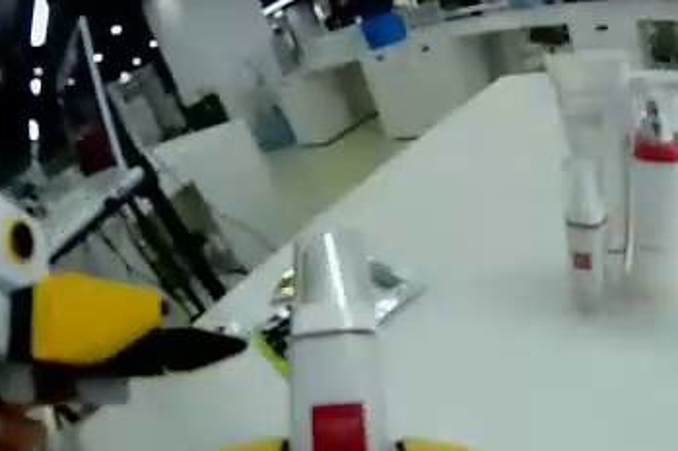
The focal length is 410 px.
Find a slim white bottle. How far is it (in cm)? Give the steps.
Location: (340, 420)
Edge pixels: (291, 422), (385, 421)
Size in pixels = √((385 - 291)² + (422 - 421)²) = 94 px
Real size ≈ 2.4 cm
Depth = focal length × real size / size in pixels = 410 × 2.4 / 94 = 10.5 cm
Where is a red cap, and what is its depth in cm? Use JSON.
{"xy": [655, 152], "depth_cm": 19.8}
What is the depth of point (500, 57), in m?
2.721
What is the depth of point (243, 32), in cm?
405.4
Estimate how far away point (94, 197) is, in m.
0.530
